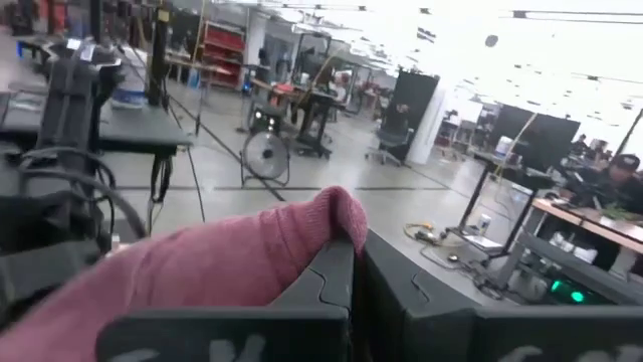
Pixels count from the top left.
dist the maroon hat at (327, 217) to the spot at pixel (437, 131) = 5.55 meters.
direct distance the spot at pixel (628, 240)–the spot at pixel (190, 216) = 3.07 meters.
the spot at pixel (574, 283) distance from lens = 2.25 meters.
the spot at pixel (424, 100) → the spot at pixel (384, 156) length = 1.15 meters.
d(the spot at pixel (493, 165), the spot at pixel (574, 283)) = 1.23 meters.
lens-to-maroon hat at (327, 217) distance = 0.10 meters.
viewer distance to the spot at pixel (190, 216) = 2.59 meters.
